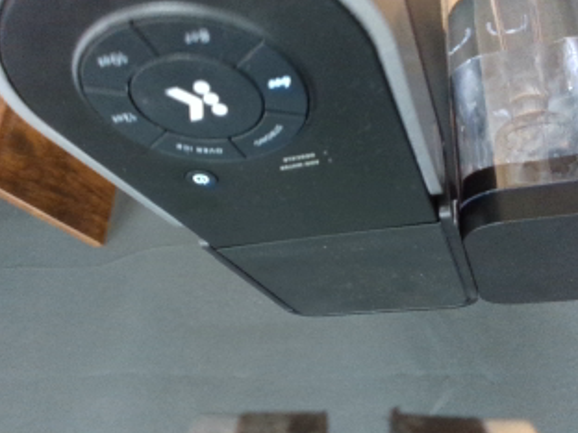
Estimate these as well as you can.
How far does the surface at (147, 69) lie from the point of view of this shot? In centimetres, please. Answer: 15.7 cm
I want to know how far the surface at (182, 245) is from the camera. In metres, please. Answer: 0.574 m
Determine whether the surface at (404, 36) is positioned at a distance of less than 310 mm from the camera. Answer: yes
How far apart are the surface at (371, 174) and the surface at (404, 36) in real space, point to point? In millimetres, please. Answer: 56 mm
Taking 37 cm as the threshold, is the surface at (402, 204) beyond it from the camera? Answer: no
